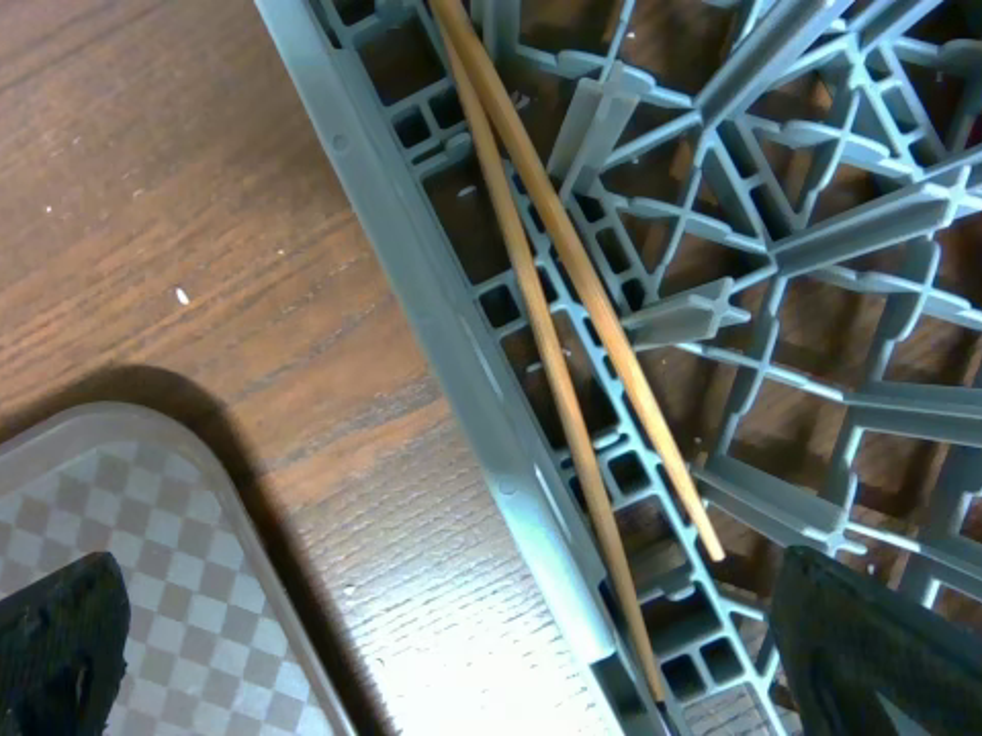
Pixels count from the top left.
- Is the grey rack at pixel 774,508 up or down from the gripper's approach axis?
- The gripper should go down.
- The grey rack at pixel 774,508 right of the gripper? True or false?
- True
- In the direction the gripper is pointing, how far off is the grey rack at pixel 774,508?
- 6.0 centimeters ahead.
